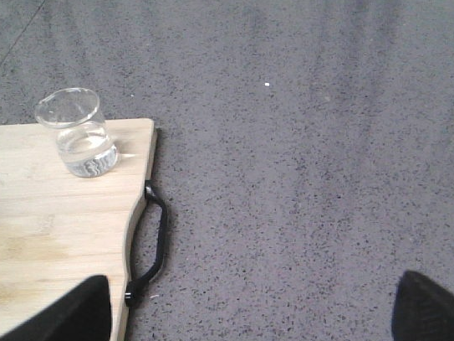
Query: Relative to the TCP, is the black handle at [135, 286] off to the right?
Result: Nope
Query: How far in front of the end effector tip, along its axis, is the black handle at [135, 286]? Measure in m. No need to be exact.
Result: Estimated 0.15 metres.
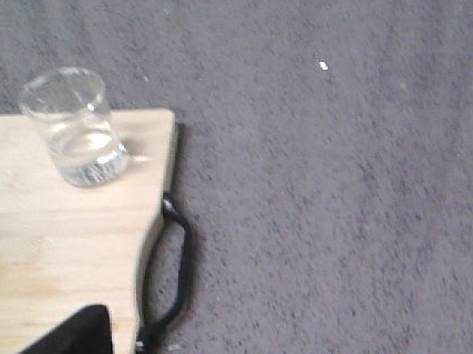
Query: Relative to the TCP, is the black handle at [151, 331] off to the right?
Result: Nope
Query: How far in front of the end effector tip, along its axis, is the black handle at [151, 331]? Measure in m. No need to be exact.
Result: Estimated 0.15 metres.
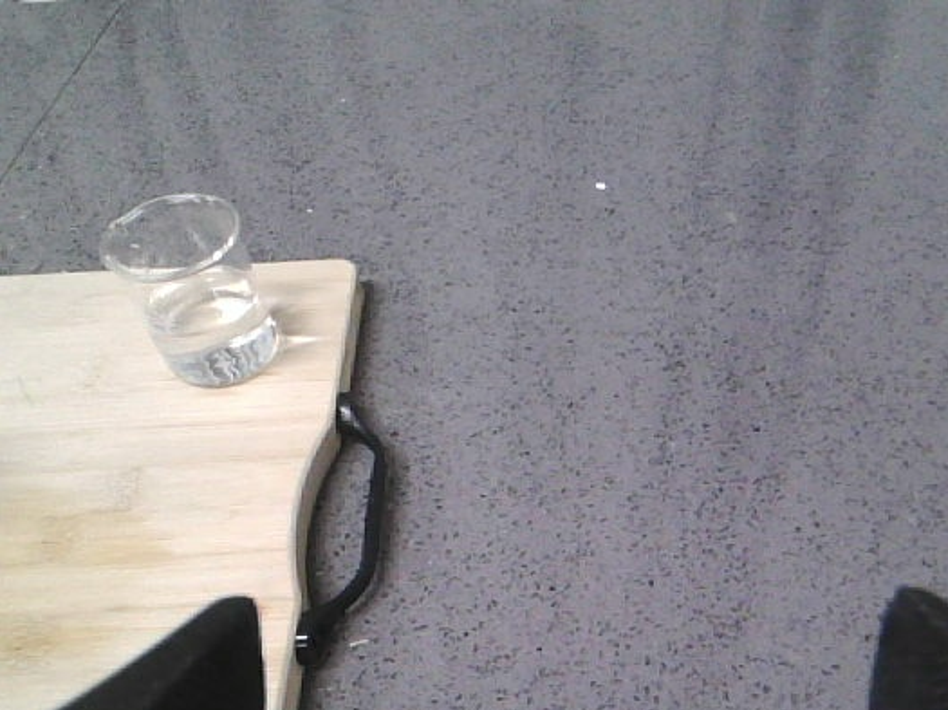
Query: Relative to the TCP, is the black handle at [316, 622] off to the right?
Result: Nope
Query: How far in front of the end effector tip, along its axis, is the black handle at [316, 622]? Measure in m. No need to be exact.
Result: Estimated 0.15 metres.
